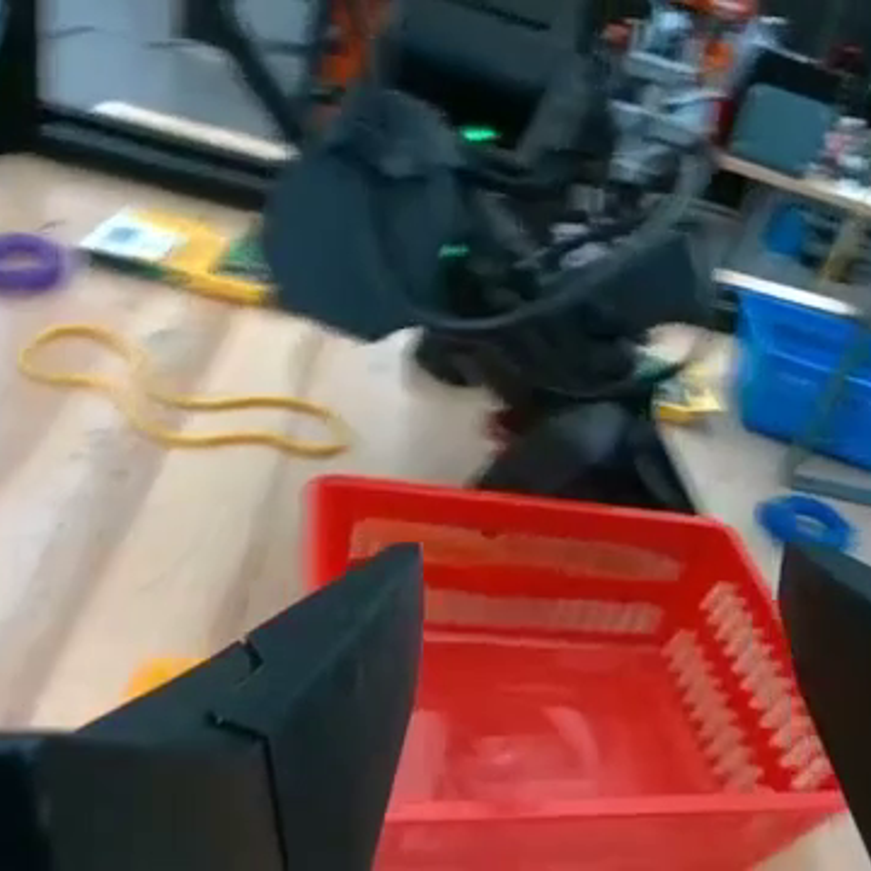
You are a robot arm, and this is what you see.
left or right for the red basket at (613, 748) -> right
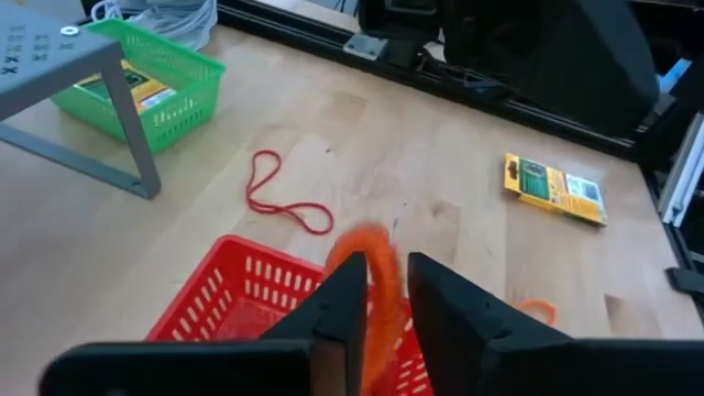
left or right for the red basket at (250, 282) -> left
